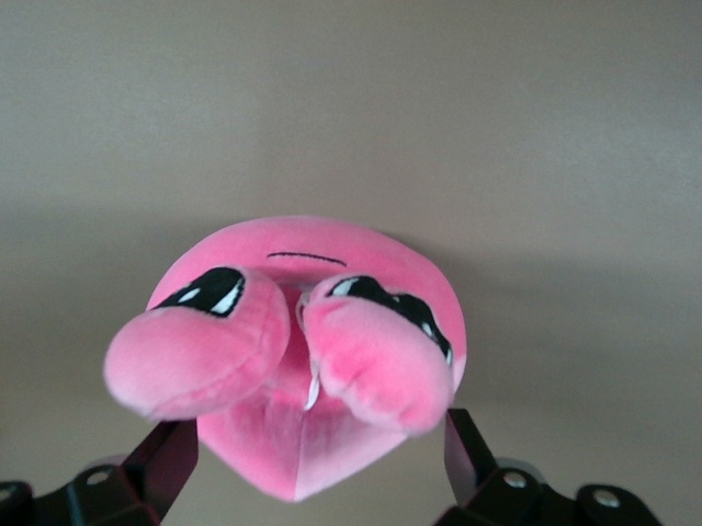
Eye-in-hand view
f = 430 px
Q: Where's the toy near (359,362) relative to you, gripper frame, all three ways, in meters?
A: right by 0.012 metres / up by 0.039 metres / back by 0.047 metres
